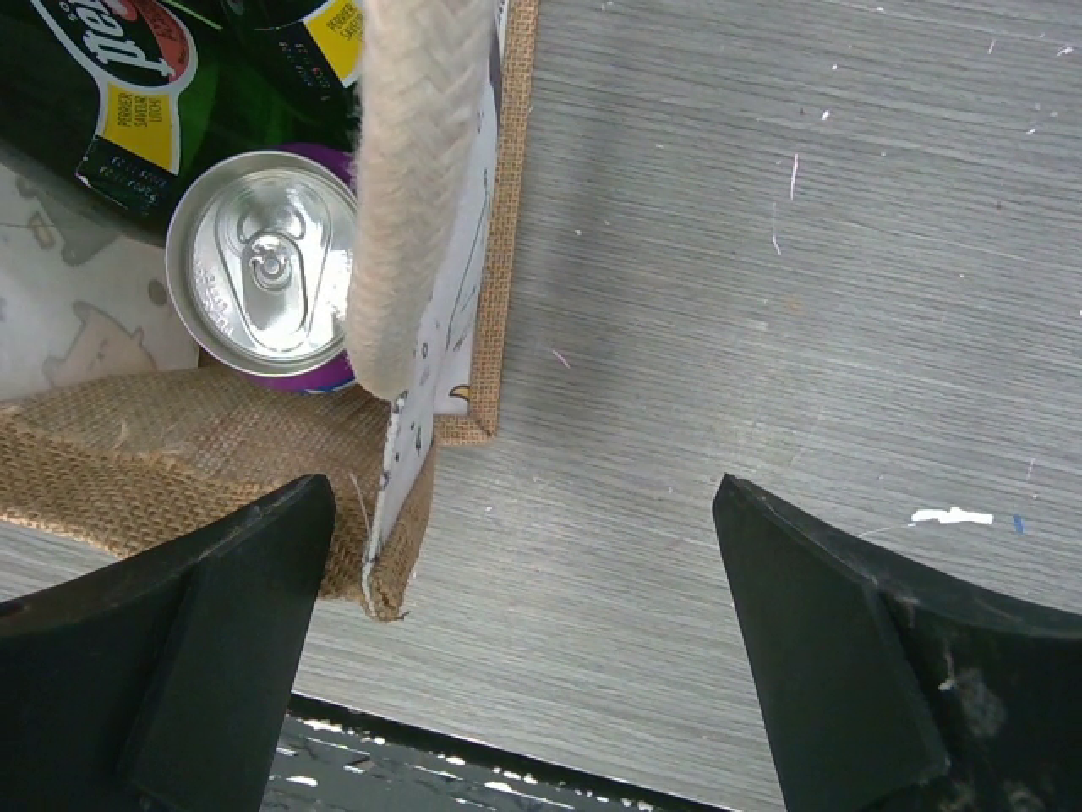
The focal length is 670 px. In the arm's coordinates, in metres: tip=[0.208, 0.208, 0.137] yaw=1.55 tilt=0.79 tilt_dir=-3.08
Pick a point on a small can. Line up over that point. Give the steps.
Small can: at (264, 227)
Going straight down, the gripper lands at: (555, 430)
Offset right in the image ≈ -0.063 m
Offset up in the image ≈ 0.062 m
Image right, in the arm's axes = (cos(yaw), sin(yaw)) = (cos(1.55), sin(1.55)) = (0.021, 1.000)
Image up, in the arm's axes = (-sin(yaw), cos(yaw)) = (-1.000, 0.021)
Move = offset right · image right + offset up · image up = -0.063 · (0.021, 1.000) + 0.062 · (-1.000, 0.021) = (-0.063, -0.062) m
Goal = tip + move = (0.208, 0.208) + (-0.063, -0.062) = (0.145, 0.146) m
Distance to move = √((-0.063)² + (-0.062)²) = 0.088 m
Already lined up (within 0.02 m)? 0.088 ≥ 0.02, so no
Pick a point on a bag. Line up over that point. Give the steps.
Bag: at (122, 464)
Going straight down, the gripper lands at: (555, 430)
Offset right in the image ≈ -0.093 m
Offset up in the image ≈ 0.006 m (as if seen from straight overhead; perspective puts the point's pixel below the landing spot)
Image right, in the arm's axes = (cos(yaw), sin(yaw)) = (cos(1.55), sin(1.55)) = (0.021, 1.000)
Image up, in the arm's axes = (-sin(yaw), cos(yaw)) = (-1.000, 0.021)
Move = offset right · image right + offset up · image up = -0.093 · (0.021, 1.000) + 0.006 · (-1.000, 0.021) = (-0.008, -0.093) m
Goal = tip + move = (0.208, 0.208) + (-0.008, -0.093) = (0.200, 0.115) m
Distance to move = √((-0.008)² + (-0.093)²) = 0.093 m
Already lined up (within 0.02 m)? 0.093 ≥ 0.02, so no
